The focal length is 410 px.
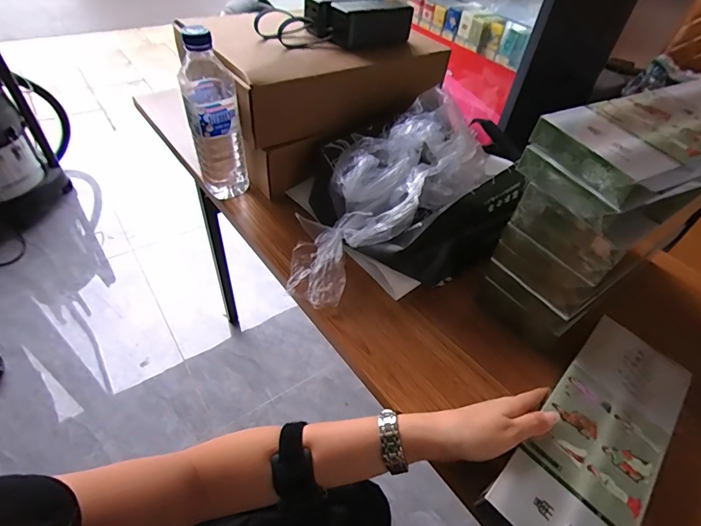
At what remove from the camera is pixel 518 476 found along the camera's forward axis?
1.099 feet

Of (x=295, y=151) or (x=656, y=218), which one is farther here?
(x=295, y=151)

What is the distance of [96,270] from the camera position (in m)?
1.498

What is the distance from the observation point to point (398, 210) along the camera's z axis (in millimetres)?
432

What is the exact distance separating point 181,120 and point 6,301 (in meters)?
0.988

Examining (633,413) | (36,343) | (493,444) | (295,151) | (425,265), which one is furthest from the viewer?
(36,343)

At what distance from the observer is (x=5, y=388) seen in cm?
115.6

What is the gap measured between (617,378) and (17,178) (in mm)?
1861

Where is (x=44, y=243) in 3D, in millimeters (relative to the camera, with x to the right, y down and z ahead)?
(-1158, -74, 1542)

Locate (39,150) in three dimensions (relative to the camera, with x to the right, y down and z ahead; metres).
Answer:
(-1.271, -0.460, 1.668)

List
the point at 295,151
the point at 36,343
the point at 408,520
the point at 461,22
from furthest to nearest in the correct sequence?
the point at 461,22
the point at 36,343
the point at 408,520
the point at 295,151

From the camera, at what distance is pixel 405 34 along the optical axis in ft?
2.121

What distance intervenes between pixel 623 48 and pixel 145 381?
8.048 ft

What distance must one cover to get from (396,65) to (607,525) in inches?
22.63

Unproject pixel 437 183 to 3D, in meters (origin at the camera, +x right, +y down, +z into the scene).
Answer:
(0.120, -0.110, 0.566)

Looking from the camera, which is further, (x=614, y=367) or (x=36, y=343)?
(x=36, y=343)

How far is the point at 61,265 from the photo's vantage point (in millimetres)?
1455

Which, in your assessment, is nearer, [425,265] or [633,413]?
[633,413]

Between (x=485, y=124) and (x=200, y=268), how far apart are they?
3.756ft

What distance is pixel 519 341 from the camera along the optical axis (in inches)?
19.69

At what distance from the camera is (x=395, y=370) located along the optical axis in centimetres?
44.6

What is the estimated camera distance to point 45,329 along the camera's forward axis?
1.248 metres

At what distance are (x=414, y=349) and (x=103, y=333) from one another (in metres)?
1.189
